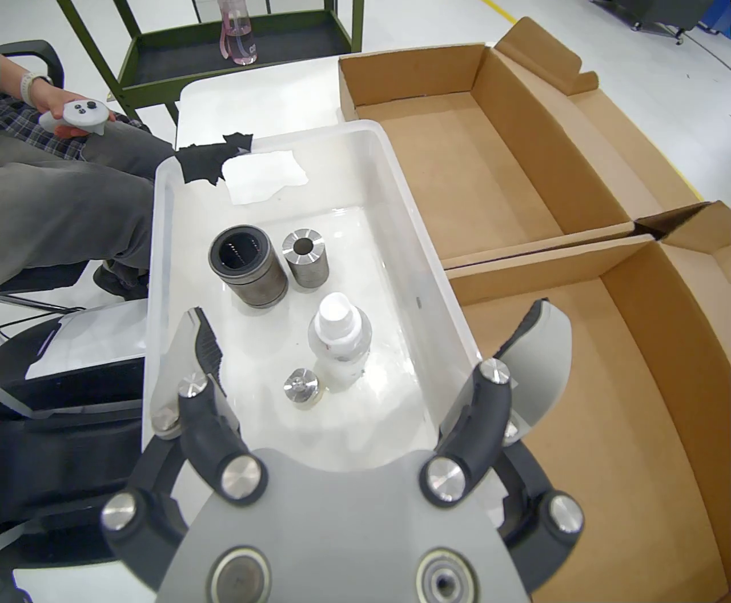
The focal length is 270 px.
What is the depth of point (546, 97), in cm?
33.0
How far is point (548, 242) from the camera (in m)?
0.222
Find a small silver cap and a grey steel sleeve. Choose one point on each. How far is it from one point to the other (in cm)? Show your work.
Small silver cap: at (300, 388), depth ≈ 20.2 cm
Grey steel sleeve: at (307, 256), depth ≈ 24.2 cm
Offset in the image plane ≈ 10.2 cm
Depth offset = 24.2 - 20.2 = 4.0 cm
Distance = √(offset in the image plane² + depth offset²) = √(10.2² + 4.0²) = 11.0 cm
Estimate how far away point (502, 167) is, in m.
0.346
